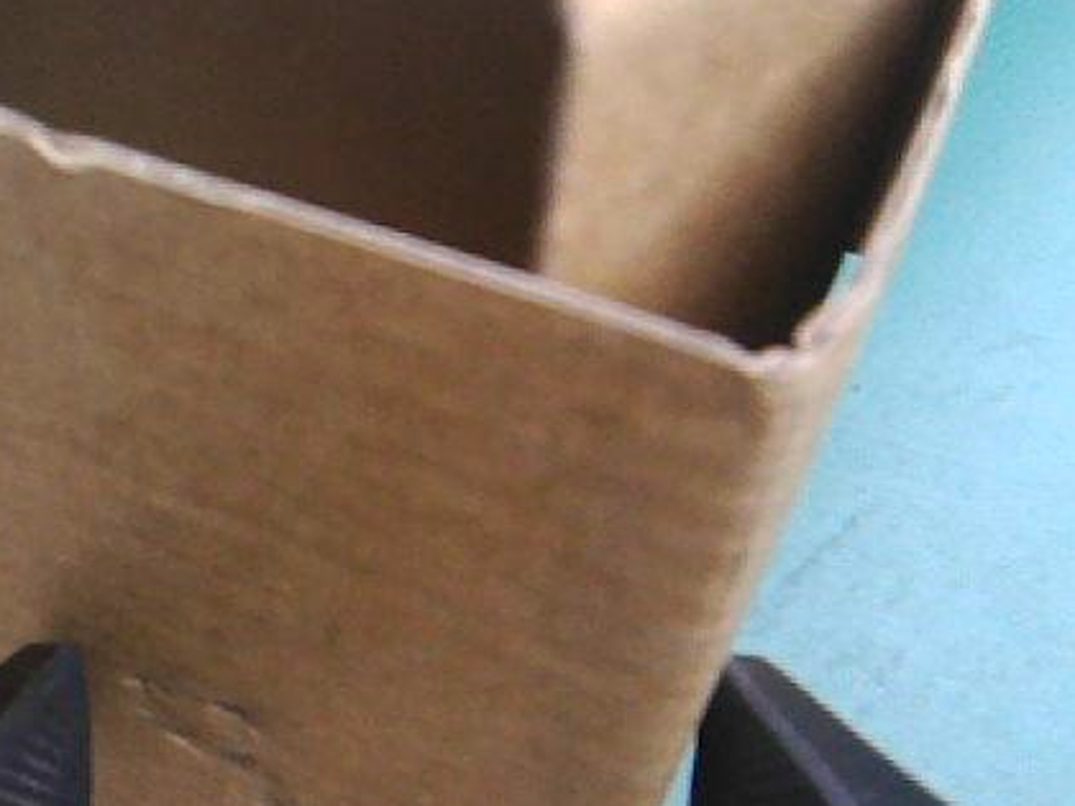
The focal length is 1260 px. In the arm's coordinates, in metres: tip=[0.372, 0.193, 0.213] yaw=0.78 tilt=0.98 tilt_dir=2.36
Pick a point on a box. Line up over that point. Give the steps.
Box: pixel (395, 518)
Where the gripper would land: (391, 738)
Offset right in the image ≈ 0.000 m
Offset up in the image ≈ 0.003 m
Image right, in the arm's axes = (cos(yaw), sin(yaw)) = (cos(0.78), sin(0.78)) = (0.711, 0.703)
Image up, in the arm's axes = (-sin(yaw), cos(yaw)) = (-0.703, 0.711)
Move = offset right × image right + offset up × image up = 0.000 × (0.711, 0.703) + 0.003 × (-0.703, 0.711) = (-0.002, 0.002) m
Goal = tip + move = (0.372, 0.193) + (-0.002, 0.002) = (0.370, 0.195) m
Length of the move = √((-0.002)² + 0.002²) = 0.003 m
Lined up already (within 0.02 m)? 0.003 < 0.02, so yes
